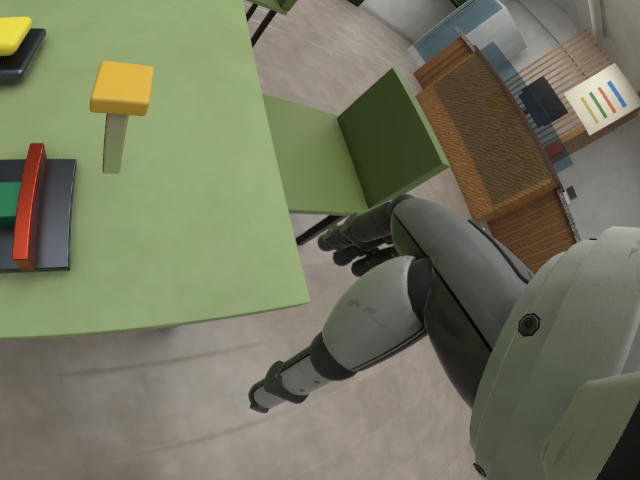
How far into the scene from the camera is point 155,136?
37.2cm

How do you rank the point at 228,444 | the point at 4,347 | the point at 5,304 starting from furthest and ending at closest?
the point at 228,444 > the point at 4,347 > the point at 5,304

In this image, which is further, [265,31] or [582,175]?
[582,175]

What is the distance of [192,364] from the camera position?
0.930 m

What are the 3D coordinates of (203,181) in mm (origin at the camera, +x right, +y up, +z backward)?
(-165, 83, -398)

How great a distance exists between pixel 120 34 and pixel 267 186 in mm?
426

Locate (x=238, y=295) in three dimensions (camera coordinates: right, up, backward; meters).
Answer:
(-0.105, -0.071, -0.371)

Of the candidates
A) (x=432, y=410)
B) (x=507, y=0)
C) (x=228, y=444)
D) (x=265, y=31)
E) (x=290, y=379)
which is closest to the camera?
(x=290, y=379)

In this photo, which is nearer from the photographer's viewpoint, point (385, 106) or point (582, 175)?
point (385, 106)

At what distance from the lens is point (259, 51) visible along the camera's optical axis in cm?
185.0

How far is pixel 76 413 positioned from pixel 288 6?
2.165 m

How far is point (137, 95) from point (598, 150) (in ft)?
19.609

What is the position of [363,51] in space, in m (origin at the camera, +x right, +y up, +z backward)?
(0.526, 2.278, -3.103)

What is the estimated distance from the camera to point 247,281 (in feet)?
1.267

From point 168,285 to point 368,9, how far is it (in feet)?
19.191

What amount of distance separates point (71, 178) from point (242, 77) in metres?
0.391

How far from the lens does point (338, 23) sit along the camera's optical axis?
3.089 meters

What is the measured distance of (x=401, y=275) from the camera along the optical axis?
0.076 metres

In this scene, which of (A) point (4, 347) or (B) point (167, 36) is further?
(A) point (4, 347)

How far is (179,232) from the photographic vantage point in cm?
35.1

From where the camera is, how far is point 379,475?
1.169 metres

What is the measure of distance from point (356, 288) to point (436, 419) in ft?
6.515

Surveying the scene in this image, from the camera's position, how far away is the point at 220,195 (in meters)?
0.408
